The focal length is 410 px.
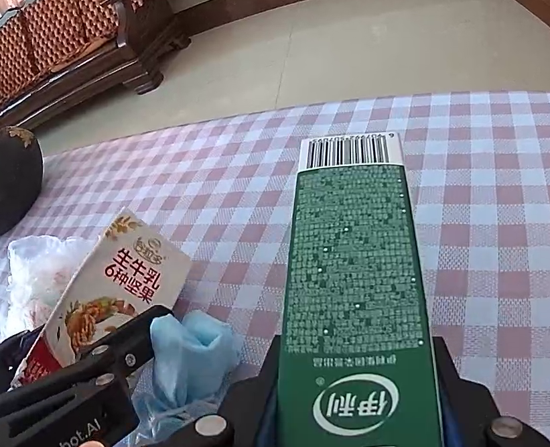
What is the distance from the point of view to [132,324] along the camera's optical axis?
0.513 ft

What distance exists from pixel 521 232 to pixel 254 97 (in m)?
1.37

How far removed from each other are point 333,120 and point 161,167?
6.08 inches

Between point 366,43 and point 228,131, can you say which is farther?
point 366,43

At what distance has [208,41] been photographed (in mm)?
2204

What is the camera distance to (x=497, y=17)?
4.440 ft

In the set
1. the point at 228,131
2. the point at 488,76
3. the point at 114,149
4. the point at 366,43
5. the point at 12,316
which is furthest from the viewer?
the point at 366,43

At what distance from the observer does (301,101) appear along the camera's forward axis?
128.8 centimetres

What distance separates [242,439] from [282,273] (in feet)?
0.47

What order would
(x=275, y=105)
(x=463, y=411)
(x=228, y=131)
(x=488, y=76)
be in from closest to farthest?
1. (x=463, y=411)
2. (x=228, y=131)
3. (x=488, y=76)
4. (x=275, y=105)

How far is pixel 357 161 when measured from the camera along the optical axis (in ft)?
0.46

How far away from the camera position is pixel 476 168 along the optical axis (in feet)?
0.70

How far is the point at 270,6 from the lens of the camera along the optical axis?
2.25 metres

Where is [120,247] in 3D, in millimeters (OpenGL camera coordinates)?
(-69, -10, -175)

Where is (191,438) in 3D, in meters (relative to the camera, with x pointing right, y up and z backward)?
(-0.018, -0.042, -0.073)

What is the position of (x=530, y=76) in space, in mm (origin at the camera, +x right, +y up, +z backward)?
(744, 459, -1008)

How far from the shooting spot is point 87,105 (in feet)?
7.47

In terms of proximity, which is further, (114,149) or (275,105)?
(275,105)

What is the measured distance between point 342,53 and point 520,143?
1.40 metres

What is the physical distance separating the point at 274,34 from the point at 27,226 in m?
1.79

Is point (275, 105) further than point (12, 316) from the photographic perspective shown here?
Yes

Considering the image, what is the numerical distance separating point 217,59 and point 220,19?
0.64m

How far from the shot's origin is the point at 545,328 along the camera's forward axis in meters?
0.14
